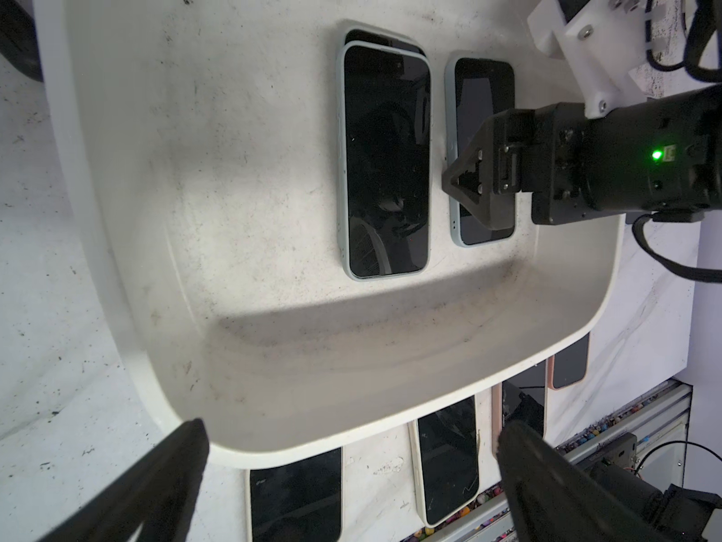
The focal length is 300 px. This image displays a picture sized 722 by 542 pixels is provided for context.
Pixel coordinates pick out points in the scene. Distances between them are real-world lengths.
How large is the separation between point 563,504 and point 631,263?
50.1 cm

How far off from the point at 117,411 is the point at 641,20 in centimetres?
39.7

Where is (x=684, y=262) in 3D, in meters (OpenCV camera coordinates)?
(0.545, -0.014, 0.517)

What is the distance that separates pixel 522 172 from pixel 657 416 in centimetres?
60.0

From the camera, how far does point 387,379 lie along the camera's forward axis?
0.209 metres

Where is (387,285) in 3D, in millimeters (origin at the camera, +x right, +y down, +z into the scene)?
(22, 11, 260)

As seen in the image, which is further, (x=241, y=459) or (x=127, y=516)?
(x=241, y=459)

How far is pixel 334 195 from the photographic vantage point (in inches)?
9.01

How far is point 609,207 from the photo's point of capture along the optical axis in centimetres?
18.7

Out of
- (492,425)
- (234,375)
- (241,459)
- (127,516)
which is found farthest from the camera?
(492,425)

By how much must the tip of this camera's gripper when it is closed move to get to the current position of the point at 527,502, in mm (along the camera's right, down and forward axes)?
(48, 12, -9)

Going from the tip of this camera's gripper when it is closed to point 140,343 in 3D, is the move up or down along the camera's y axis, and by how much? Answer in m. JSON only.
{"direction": "up", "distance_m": 0.022}

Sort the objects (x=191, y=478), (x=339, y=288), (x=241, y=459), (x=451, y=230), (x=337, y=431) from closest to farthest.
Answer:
1. (x=191, y=478)
2. (x=241, y=459)
3. (x=337, y=431)
4. (x=339, y=288)
5. (x=451, y=230)

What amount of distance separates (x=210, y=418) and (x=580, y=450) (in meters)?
0.514

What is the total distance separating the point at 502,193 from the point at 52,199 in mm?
265

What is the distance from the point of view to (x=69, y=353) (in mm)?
171

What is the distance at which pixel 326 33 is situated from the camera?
0.686 ft

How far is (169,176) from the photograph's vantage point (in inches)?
7.10

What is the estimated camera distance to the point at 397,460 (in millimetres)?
290

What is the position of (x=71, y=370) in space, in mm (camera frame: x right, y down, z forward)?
(-166, 53, 173)

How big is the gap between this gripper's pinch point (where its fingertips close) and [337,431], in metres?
0.074

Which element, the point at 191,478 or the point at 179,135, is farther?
the point at 179,135

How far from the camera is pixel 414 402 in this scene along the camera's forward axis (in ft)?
0.620

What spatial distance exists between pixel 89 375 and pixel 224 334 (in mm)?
75

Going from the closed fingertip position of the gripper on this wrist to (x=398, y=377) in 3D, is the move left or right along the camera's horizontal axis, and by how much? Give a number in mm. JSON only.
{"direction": "right", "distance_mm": 27}

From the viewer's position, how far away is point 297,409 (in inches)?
6.90

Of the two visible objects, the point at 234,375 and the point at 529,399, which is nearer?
the point at 234,375
